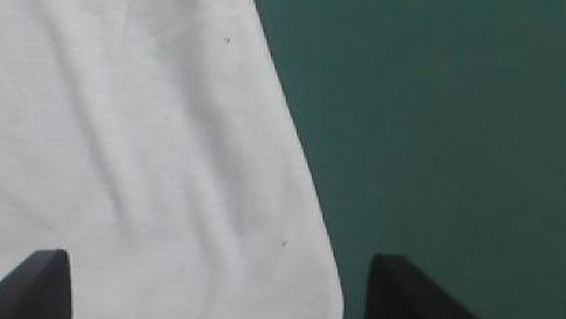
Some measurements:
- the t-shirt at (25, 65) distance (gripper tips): 11.1 in
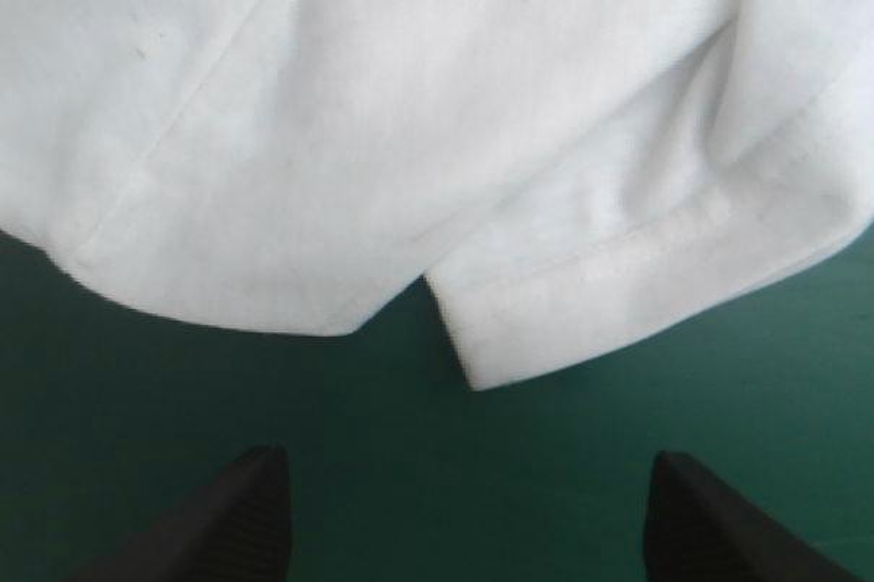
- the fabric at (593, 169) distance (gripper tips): 2.6 in
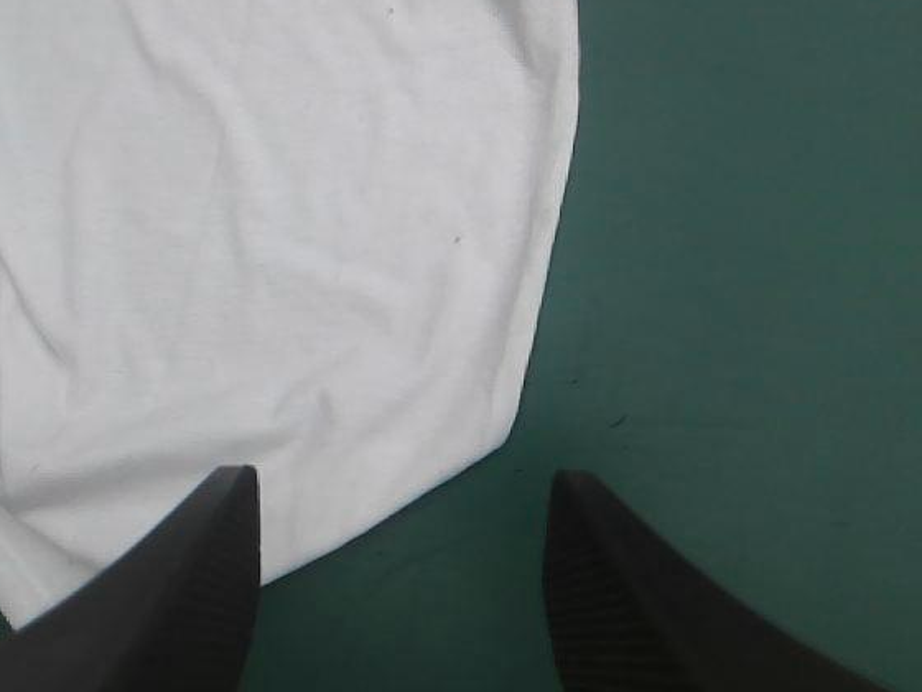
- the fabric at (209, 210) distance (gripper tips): 10.5 in
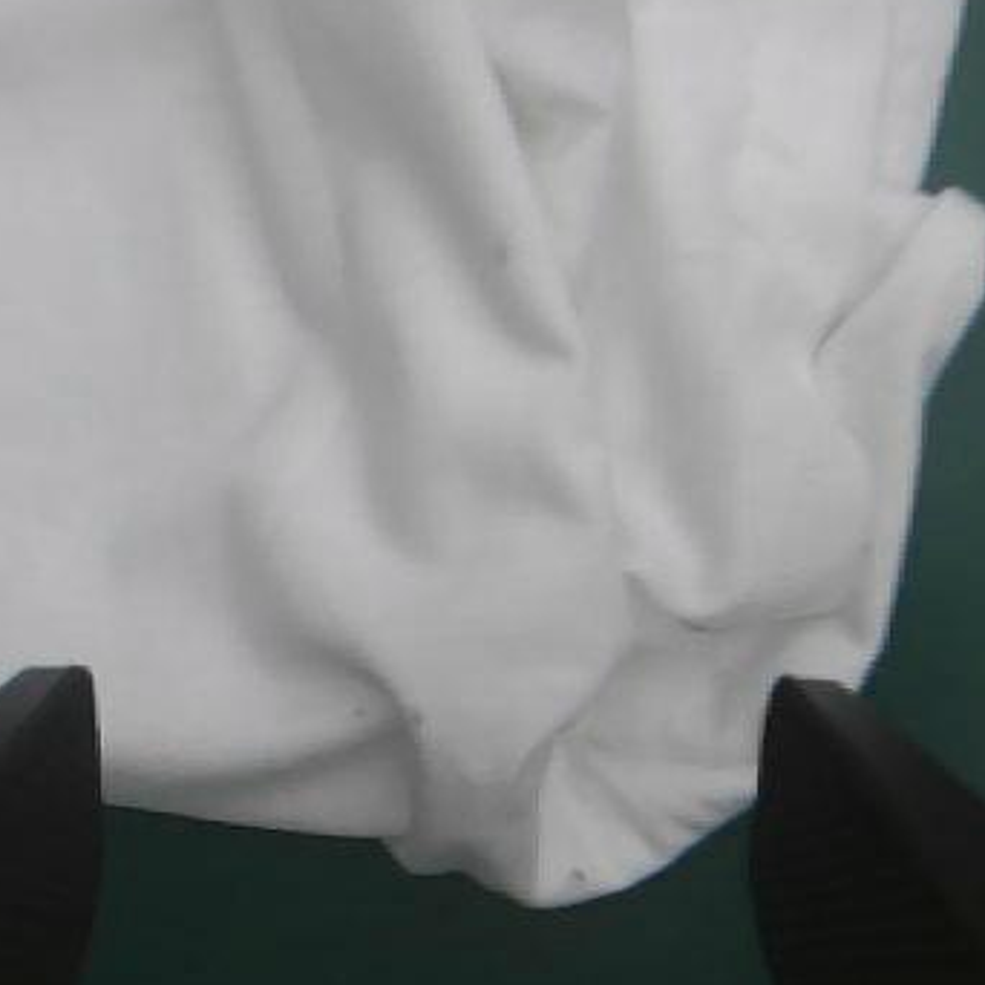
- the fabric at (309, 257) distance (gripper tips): 6.4 in
